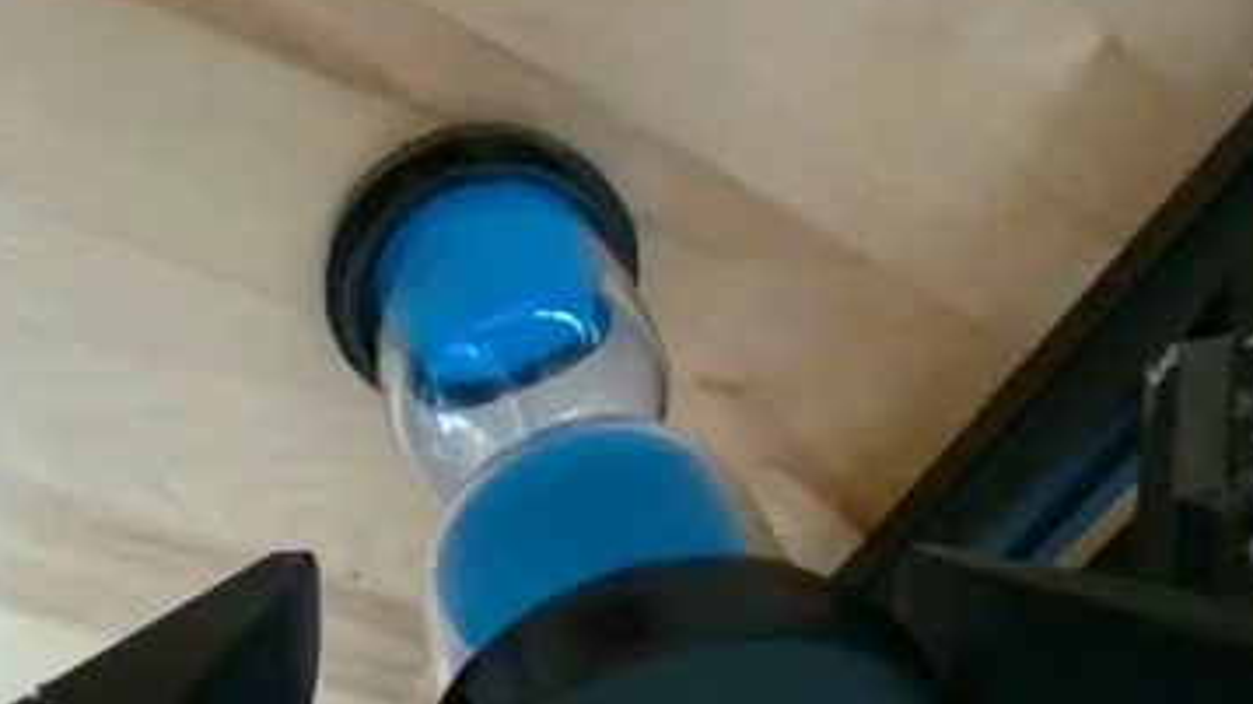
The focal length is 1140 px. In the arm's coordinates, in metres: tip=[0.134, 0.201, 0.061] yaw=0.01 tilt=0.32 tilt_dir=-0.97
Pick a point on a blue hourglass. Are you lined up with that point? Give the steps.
Blue hourglass: at (530, 467)
Where the gripper would land: (628, 603)
Gap right in the picture ≈ -0.009 m
Gap up in the picture ≈ 0.014 m
Picture right, in the arm's axes = (cos(yaw), sin(yaw)) = (cos(0.01), sin(0.01)) = (1.000, 0.010)
Picture up, in the arm's axes = (-sin(yaw), cos(yaw)) = (-0.010, 1.000)
Move = gap right × picture right + gap up × picture up = -0.009 × (1.000, 0.010) + 0.014 × (-0.010, 1.000) = (-0.009, 0.014) m
New position = tip + move = (0.134, 0.201) + (-0.009, 0.014) = (0.125, 0.215) m
Distance to move = √((-0.009)² + 0.014²) = 0.017 m
Lined up (within 0.02 m)? 0.017 < 0.02, so yes
